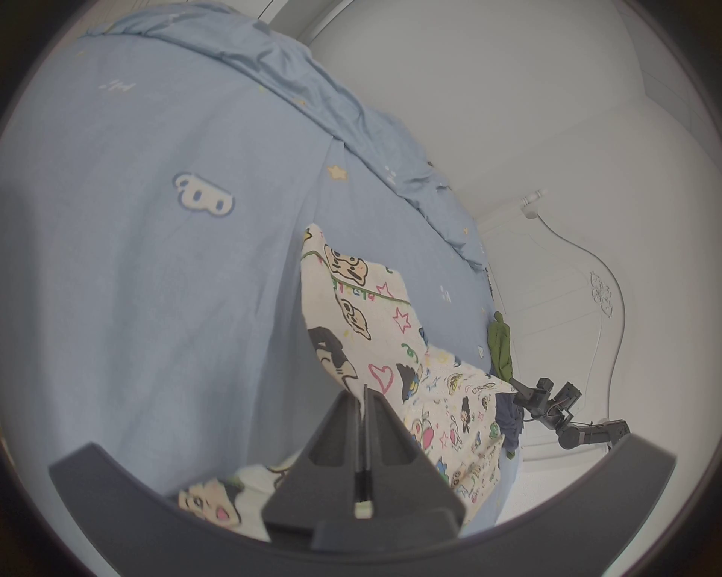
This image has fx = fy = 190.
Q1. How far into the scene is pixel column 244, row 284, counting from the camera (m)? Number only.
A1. 0.121

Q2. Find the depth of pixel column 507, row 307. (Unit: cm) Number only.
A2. 89.0

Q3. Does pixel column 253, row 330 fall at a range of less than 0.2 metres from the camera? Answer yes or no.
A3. yes

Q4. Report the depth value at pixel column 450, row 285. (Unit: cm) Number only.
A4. 43.6

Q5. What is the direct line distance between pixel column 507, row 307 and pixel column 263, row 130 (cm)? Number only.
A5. 118.1

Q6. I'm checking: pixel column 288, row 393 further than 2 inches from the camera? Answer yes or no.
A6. yes

